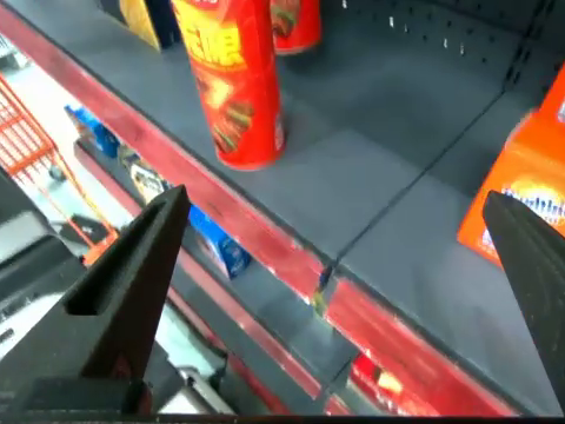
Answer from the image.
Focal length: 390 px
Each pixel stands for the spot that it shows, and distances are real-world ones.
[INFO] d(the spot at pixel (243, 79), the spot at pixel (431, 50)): 26.9 centimeters
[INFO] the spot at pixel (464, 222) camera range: 28.1 centimeters
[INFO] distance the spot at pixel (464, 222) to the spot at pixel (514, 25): 23.7 centimeters
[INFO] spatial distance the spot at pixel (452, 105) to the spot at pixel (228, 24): 24.5 centimeters
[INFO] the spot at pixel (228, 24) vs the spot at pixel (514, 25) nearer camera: The spot at pixel (228, 24)
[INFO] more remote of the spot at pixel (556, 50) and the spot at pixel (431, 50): The spot at pixel (431, 50)
